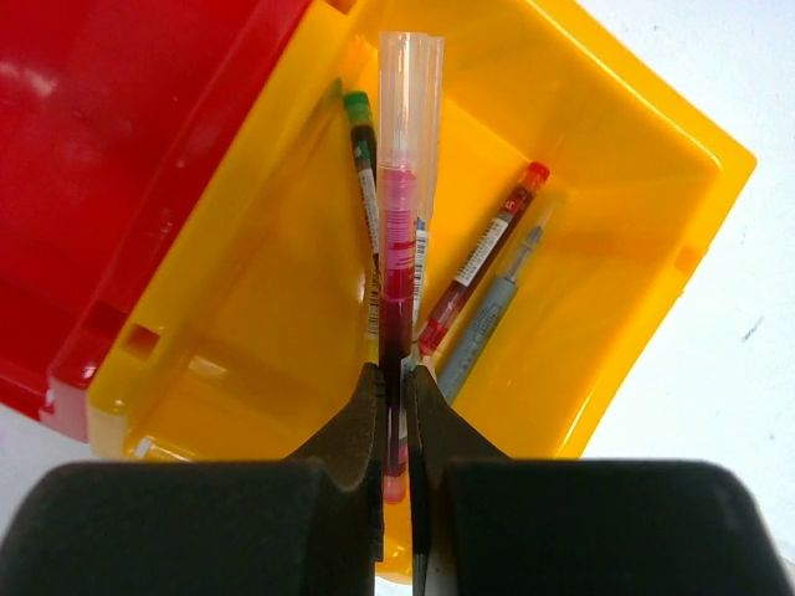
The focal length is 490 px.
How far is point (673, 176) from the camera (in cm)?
14.3
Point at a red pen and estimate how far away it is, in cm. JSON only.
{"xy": [495, 236], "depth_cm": 18.7}
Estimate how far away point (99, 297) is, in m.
0.108
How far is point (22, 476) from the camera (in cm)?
18.0
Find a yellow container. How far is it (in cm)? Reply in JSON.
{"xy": [239, 353], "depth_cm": 18.4}
